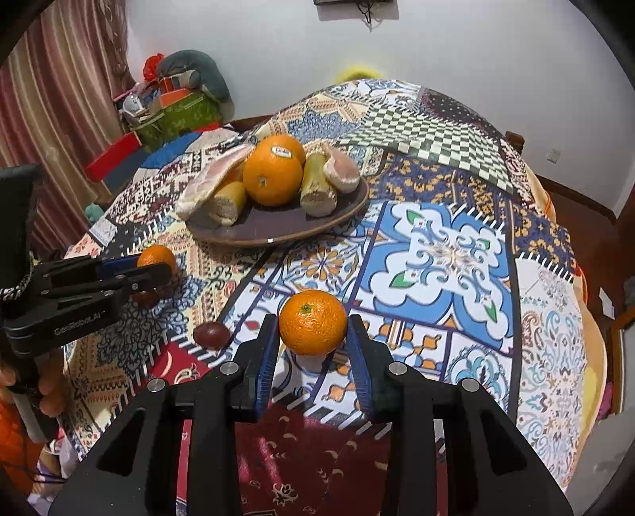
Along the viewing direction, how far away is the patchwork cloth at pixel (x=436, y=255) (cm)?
17.4 cm.

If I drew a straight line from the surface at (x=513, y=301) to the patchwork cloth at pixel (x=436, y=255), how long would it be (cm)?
Around 8.1 cm.

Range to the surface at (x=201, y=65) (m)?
About 1.052 m from the camera.

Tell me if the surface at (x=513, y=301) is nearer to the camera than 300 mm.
yes

